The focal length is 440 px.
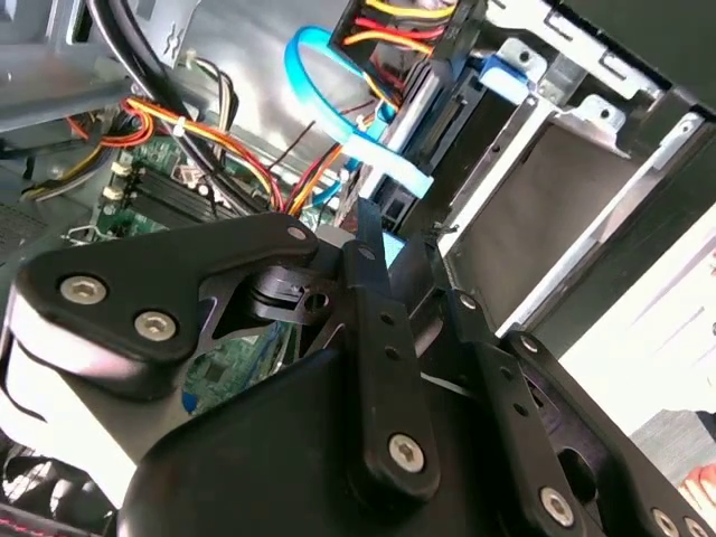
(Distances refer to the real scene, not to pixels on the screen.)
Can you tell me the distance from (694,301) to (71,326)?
0.454 metres

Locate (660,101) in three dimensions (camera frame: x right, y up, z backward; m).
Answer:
(0.100, 0.054, -0.143)

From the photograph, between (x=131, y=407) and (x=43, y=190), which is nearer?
(x=131, y=407)

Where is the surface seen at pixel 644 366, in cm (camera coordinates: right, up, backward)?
(27.1, -9.4, -41.2)

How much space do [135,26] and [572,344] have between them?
22.6cm

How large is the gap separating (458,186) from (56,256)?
0.459 feet

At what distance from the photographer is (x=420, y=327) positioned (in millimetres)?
127

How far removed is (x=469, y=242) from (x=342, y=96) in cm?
13.7

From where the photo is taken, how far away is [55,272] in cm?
6.8

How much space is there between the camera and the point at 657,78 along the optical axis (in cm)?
13.9

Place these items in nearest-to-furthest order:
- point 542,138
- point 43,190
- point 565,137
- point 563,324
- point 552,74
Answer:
point 552,74
point 563,324
point 565,137
point 542,138
point 43,190

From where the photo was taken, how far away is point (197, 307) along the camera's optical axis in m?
0.075

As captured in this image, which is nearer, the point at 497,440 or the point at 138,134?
the point at 497,440

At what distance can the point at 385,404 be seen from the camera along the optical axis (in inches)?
2.75

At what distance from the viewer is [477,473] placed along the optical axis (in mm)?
74

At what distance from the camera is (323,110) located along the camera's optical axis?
0.495 feet

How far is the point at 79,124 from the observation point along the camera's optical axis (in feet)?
0.868
